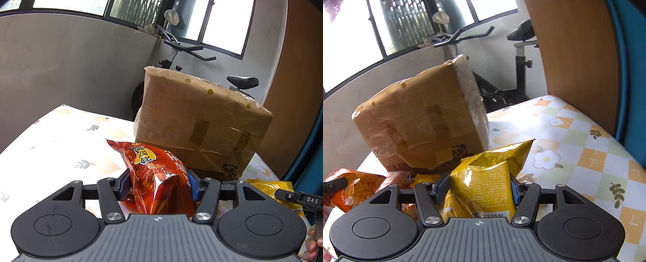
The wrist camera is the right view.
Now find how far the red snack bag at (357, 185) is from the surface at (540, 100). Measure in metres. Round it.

0.62 metres

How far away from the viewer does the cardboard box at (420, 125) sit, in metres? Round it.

0.29 metres

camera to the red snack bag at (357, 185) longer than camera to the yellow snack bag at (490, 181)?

yep

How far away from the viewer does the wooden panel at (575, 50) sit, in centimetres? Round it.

39 centimetres

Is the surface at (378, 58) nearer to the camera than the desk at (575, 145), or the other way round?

the desk at (575, 145)

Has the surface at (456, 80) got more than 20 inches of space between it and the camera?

nope

